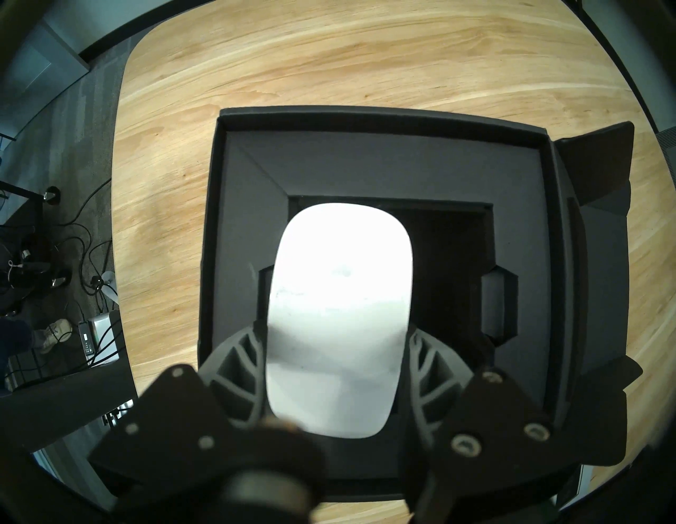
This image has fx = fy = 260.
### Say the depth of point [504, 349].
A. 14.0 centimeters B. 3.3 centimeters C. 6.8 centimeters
A

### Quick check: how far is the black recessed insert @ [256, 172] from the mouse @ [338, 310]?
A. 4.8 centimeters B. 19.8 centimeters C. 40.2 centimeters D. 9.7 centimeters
D

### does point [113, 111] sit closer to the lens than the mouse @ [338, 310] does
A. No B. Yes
A

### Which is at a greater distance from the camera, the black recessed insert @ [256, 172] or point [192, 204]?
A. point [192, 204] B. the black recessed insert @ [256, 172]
A

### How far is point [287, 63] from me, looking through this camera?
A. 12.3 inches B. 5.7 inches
A

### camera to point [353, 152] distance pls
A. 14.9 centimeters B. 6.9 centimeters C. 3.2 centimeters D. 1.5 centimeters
A

